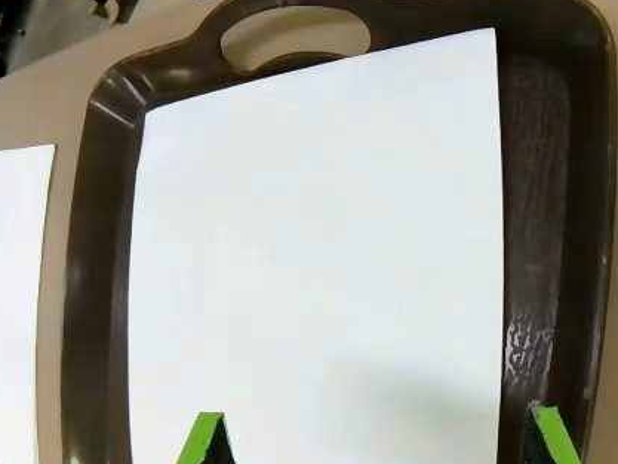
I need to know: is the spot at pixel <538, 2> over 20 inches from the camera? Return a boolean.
false
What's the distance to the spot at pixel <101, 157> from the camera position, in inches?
12.1 inches
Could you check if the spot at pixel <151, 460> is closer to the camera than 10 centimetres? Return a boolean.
false
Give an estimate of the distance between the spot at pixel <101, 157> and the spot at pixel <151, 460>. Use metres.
0.179 metres
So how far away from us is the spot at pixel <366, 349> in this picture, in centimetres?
20.9 centimetres
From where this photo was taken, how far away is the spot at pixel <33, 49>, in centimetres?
243.2 centimetres
